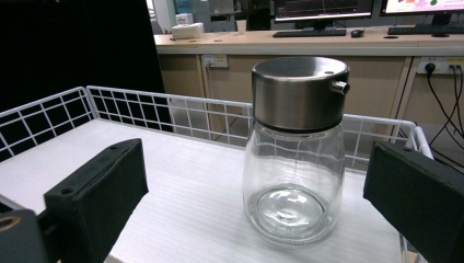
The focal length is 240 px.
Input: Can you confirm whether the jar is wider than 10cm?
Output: No.
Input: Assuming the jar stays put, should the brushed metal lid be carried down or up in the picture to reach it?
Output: Down.
